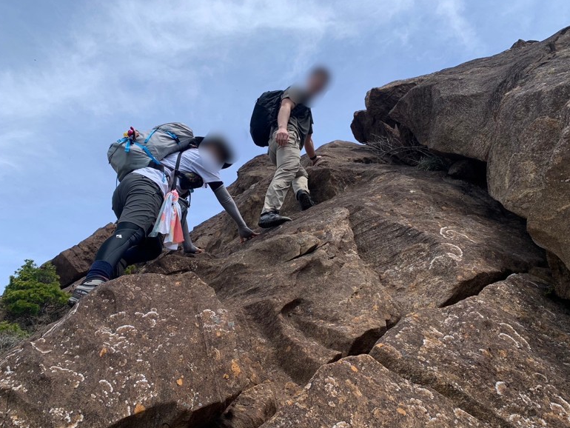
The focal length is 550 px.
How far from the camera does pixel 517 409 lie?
14.6 feet

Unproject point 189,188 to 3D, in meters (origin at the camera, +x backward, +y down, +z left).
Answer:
(-7.99, -0.37, 1.40)

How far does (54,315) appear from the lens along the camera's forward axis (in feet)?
36.8

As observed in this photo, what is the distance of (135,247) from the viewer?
7290 mm

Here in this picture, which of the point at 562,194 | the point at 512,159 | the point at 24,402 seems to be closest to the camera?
the point at 24,402

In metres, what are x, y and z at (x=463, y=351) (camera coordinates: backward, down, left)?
(-4.98, 1.25, -1.62)

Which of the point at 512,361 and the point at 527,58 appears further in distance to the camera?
the point at 527,58

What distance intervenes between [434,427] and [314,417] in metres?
0.92

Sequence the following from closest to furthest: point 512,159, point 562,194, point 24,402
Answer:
1. point 24,402
2. point 562,194
3. point 512,159

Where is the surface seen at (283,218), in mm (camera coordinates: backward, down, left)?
(-8688, 64, 17)

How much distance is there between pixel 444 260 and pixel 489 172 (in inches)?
80.9

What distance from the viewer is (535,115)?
6.90 meters

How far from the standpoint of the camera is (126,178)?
23.7 ft

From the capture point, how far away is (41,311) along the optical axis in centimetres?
1140

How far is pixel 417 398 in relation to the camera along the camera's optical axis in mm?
4400

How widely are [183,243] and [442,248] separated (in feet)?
13.1

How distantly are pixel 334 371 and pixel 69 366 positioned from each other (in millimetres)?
2195

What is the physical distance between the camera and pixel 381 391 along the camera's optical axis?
4393 mm

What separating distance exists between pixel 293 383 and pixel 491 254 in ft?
10.6

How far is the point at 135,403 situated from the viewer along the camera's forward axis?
4398 millimetres

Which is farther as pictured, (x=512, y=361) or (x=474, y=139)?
(x=474, y=139)

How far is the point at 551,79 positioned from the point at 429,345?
452 cm

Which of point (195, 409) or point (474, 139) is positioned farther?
point (474, 139)
